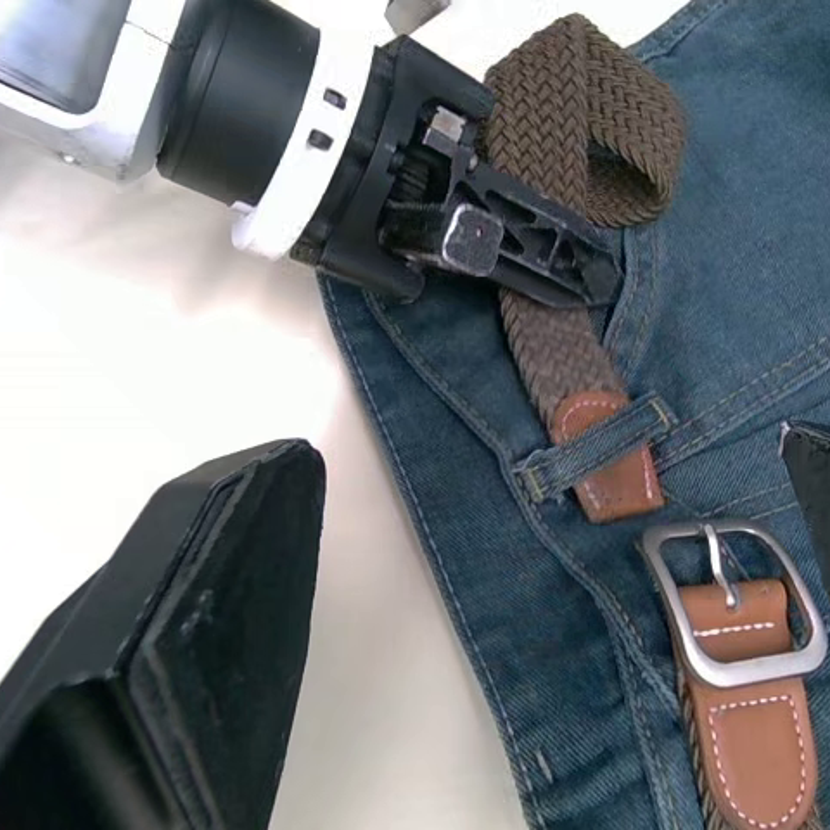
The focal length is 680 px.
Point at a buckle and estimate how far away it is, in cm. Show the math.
Position in the image: (801, 661)
Opposite edges: (710, 522), (764, 679)
Size in pixels = √((764 − 710)² + (679 − 522)²) = 166 px
True size ≈ 4.2 cm
Distance from the camera = focal length × true size / size in pixels = 680 × 4.2 / 166 = 17.2 cm
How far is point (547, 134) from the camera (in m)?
0.191
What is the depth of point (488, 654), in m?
0.186
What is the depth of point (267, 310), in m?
0.248
